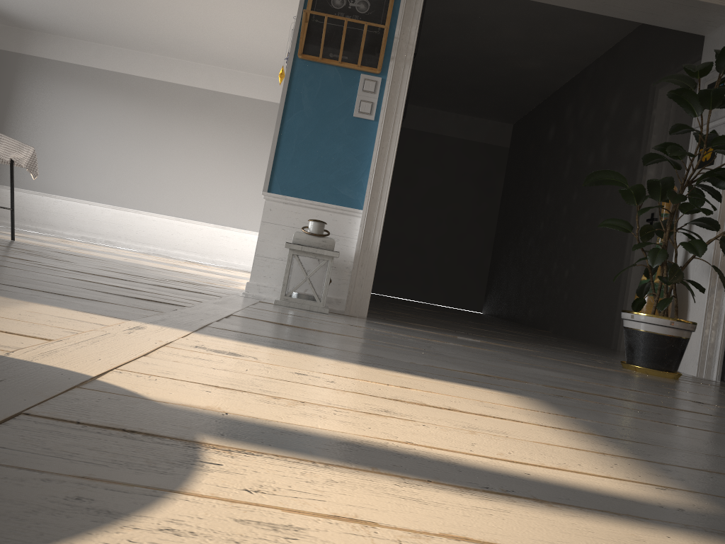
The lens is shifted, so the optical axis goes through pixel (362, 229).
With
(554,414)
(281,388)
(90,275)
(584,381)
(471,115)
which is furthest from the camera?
(471,115)

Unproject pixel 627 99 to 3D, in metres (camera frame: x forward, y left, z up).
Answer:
(5.84, -2.47, 1.21)

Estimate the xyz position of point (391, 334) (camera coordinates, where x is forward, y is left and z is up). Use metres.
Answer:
(2.69, -0.12, -0.45)

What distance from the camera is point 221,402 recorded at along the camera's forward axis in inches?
36.8

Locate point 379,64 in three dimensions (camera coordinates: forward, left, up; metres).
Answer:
(3.64, -0.10, 0.95)

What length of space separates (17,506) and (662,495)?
79 cm

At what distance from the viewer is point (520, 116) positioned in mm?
9390

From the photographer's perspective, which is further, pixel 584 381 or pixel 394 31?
pixel 394 31

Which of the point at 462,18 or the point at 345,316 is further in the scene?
the point at 462,18

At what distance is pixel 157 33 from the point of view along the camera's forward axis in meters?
8.62

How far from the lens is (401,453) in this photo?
2.73 ft

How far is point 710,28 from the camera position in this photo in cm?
411

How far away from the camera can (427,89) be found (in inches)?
351

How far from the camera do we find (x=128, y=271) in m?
3.75

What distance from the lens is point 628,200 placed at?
331 centimetres

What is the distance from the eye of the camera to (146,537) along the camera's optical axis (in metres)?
0.47

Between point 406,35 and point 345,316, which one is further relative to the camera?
point 406,35

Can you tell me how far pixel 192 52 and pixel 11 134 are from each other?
9.97 ft

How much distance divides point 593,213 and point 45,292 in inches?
209

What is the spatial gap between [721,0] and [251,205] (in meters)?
7.03

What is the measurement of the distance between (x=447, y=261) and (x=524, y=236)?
1.72 metres

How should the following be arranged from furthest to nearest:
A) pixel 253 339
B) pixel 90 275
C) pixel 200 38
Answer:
pixel 200 38 > pixel 90 275 > pixel 253 339

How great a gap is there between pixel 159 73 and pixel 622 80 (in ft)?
22.1
